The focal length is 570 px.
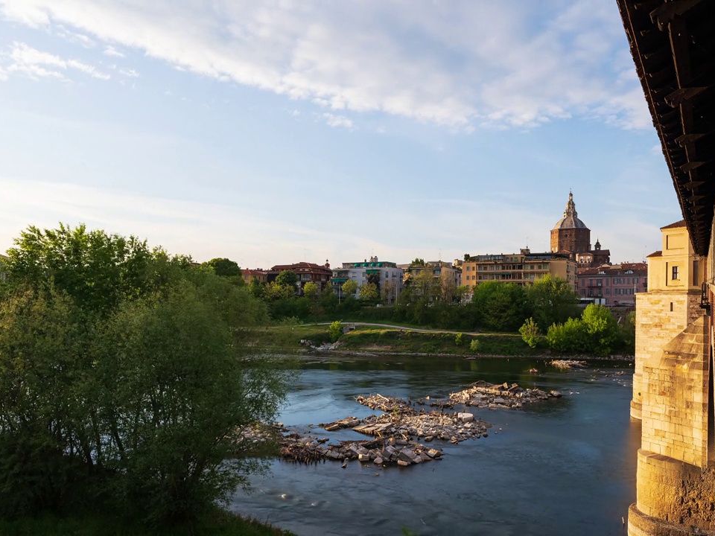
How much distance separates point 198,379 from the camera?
20.5 metres

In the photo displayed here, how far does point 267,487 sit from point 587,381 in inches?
1204

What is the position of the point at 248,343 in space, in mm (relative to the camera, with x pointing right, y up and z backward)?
(-6664, -4636, -35300)

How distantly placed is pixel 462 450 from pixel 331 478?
23.9 ft

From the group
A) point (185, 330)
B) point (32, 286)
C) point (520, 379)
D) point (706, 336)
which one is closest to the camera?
point (706, 336)

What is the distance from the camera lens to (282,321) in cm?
3667

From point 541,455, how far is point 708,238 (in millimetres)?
12426

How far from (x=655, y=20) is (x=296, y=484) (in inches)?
913

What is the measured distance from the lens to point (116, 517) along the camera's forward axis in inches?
773

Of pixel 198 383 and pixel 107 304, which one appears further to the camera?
pixel 107 304

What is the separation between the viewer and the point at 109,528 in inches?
745

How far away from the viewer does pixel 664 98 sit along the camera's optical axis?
659 centimetres

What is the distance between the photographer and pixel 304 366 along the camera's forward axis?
187ft

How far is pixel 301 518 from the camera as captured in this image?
20743 millimetres

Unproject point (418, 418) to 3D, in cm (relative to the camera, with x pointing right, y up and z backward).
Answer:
(368, -907, -3445)

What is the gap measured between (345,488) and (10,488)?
11896 mm

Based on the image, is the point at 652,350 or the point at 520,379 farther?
the point at 520,379

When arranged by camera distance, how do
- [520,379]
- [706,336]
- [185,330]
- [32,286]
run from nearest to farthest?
1. [706,336]
2. [185,330]
3. [32,286]
4. [520,379]

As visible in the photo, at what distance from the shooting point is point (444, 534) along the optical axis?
19.2 metres

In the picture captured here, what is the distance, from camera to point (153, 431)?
19039 millimetres

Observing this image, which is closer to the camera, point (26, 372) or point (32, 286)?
point (26, 372)

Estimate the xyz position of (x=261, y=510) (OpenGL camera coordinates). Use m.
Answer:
(-3.65, -9.20, -21.85)

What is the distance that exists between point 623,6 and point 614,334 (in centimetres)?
6075
